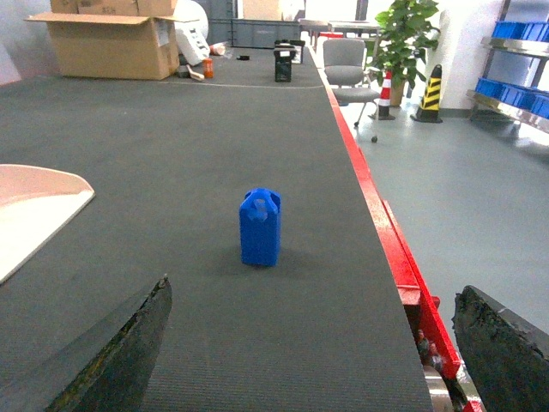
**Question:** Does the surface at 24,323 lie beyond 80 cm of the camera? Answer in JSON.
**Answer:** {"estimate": false}

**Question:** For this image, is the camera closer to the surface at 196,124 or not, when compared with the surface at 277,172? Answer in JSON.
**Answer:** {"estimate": false}

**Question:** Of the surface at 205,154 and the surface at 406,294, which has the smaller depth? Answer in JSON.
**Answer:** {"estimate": "surface at 406,294"}

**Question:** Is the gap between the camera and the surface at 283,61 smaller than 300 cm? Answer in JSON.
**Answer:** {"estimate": true}

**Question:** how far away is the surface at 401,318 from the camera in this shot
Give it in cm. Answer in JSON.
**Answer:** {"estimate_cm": 37.7}

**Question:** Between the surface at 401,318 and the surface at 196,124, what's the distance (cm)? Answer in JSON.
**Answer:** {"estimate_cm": 81.1}

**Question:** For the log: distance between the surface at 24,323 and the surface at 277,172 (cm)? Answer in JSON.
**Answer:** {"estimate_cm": 49.0}

